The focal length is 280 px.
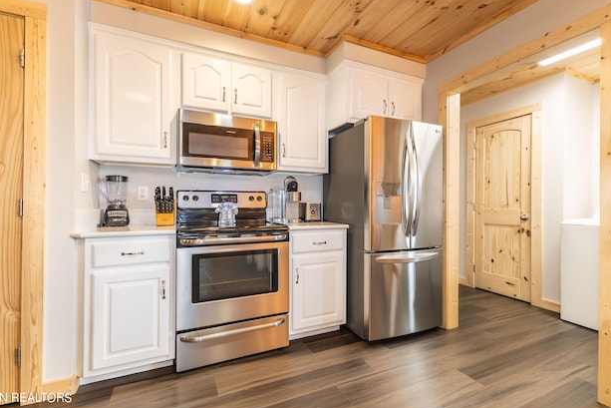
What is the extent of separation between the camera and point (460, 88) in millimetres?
2553

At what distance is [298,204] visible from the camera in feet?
9.26

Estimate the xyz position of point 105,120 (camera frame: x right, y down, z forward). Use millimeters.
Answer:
(-1379, -575, 1937)

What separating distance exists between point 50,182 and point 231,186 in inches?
49.0

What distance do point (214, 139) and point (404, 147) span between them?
1.51 meters

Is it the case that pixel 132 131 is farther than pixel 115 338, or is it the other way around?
pixel 132 131

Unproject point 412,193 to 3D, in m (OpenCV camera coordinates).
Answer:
(0.87, -0.09, 2.34)

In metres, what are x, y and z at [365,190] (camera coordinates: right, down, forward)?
(0.47, -0.11, 2.25)

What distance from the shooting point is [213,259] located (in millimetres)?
1931

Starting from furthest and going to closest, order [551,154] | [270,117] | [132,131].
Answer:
[551,154] → [270,117] → [132,131]

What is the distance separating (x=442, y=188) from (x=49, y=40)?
117 inches

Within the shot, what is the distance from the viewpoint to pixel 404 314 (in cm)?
235

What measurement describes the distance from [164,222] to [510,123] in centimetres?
393

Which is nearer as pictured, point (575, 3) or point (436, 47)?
point (575, 3)

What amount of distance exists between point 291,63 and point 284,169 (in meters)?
0.97

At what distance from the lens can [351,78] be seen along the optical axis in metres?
2.52

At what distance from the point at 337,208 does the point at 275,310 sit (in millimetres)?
1057

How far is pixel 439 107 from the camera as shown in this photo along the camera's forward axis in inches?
106

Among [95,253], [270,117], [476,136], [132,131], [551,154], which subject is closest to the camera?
[95,253]

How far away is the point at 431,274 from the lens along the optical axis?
8.08 feet

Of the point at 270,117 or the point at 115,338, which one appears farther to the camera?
the point at 270,117

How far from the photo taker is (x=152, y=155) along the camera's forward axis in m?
2.09

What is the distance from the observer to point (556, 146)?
3.10 m
